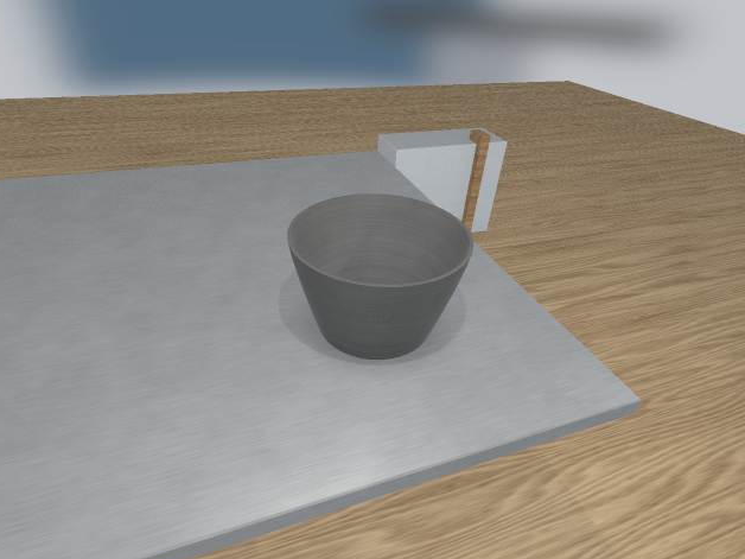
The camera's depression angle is 35°.
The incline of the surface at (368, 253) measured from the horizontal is 75°.
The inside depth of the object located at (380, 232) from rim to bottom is 14 cm.
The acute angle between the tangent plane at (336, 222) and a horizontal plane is 78°.
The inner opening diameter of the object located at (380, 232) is 23 cm.
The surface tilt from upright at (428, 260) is 14°.
